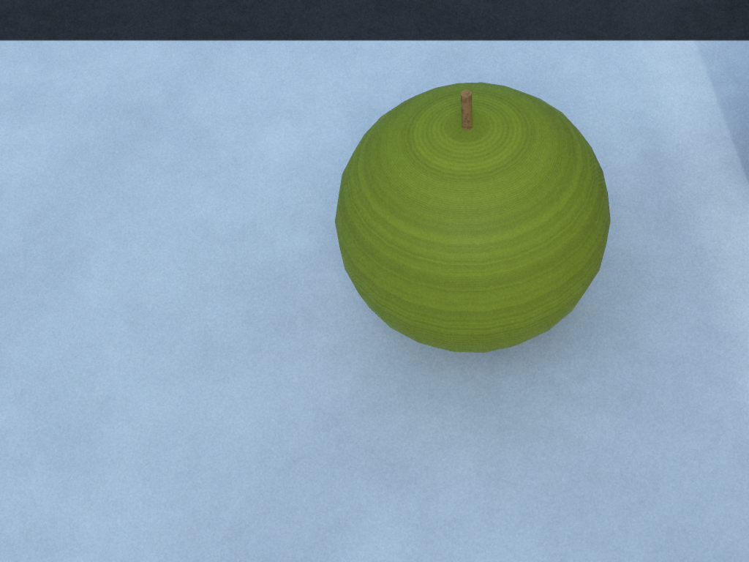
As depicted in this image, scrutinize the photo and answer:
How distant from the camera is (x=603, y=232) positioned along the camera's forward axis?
20.4 centimetres

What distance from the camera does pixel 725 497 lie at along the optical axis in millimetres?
203

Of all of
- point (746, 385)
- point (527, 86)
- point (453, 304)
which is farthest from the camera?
point (527, 86)

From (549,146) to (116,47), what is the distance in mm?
220

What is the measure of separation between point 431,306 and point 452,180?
0.101 feet

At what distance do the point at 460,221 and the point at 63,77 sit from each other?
0.219 meters

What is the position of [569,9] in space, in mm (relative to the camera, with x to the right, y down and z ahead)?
(387, -538, 1634)

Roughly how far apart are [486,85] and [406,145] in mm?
31

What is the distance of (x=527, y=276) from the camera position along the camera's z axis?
0.628ft

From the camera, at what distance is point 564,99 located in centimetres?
29.4

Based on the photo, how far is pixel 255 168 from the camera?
29.1 centimetres

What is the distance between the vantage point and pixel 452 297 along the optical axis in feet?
0.635

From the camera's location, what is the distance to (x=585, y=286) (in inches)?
8.15

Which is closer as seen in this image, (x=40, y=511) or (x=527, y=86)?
(x=40, y=511)

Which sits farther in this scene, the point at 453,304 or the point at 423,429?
the point at 423,429

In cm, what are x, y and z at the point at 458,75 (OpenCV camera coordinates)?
(3.2, -7.7, 30.8)

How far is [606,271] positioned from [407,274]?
0.266 ft

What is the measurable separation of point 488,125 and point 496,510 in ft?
0.314

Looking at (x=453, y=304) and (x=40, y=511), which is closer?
(x=453, y=304)

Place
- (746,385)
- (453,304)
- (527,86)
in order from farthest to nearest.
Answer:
1. (527,86)
2. (746,385)
3. (453,304)

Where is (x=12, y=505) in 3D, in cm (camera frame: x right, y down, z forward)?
(-9.8, 6.1, 22.4)

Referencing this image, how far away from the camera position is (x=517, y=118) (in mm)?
198

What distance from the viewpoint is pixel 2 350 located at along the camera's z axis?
256 millimetres
